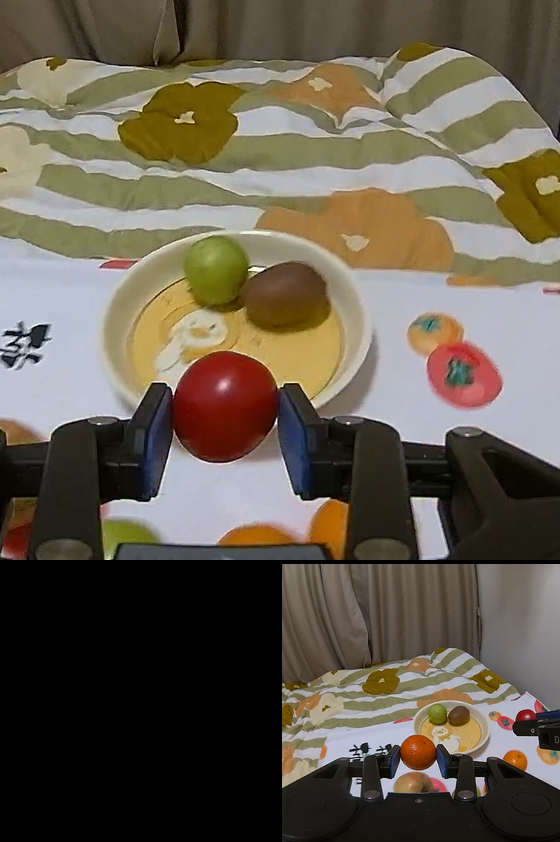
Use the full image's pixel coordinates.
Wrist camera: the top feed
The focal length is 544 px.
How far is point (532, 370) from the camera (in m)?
0.36
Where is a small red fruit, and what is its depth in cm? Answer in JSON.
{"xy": [225, 404], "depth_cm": 13.1}
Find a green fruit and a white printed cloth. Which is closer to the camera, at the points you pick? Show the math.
Green fruit: at (216, 269), depth ≈ 41.7 cm
White printed cloth: at (540, 403), depth ≈ 33.7 cm
Comparison: 33.7 < 41.7
Closer: white printed cloth
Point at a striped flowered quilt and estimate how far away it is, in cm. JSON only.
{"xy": [140, 148], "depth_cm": 102.4}
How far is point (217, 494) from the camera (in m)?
0.32
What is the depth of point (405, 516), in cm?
6.5
